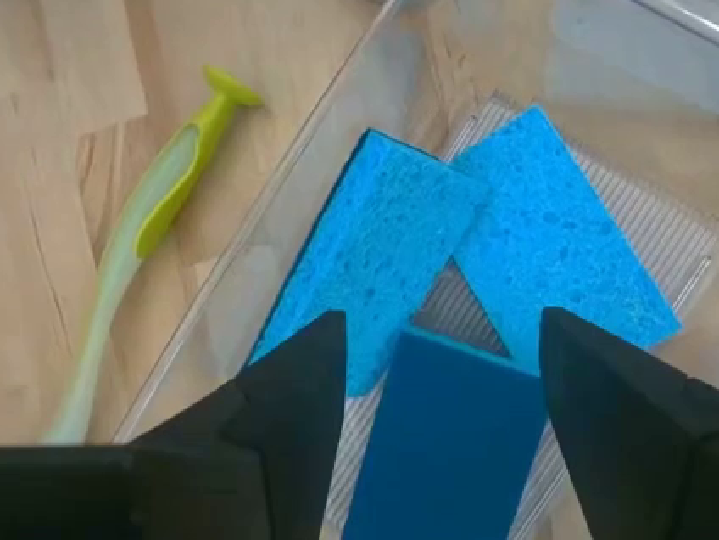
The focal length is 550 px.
distance, fingertips to the blue sponge at (545, 253) (centimetres) ... 12
